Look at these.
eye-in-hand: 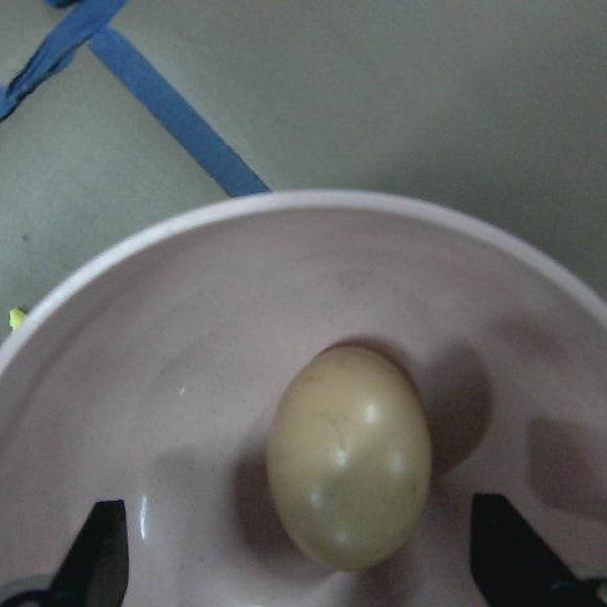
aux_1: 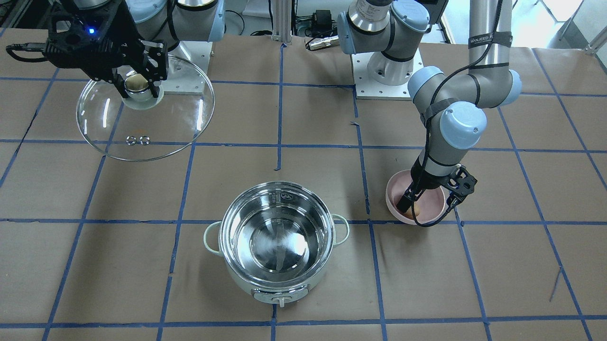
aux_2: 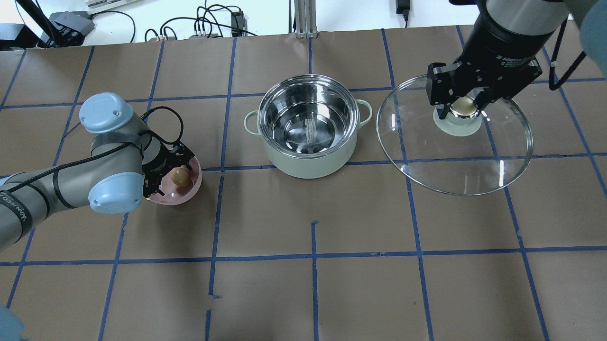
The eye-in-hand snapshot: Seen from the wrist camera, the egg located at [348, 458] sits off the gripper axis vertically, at 2 cm up.
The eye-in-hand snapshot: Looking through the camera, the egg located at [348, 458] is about 14 cm away.
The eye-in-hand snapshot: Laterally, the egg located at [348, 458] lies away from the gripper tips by 1 cm right.
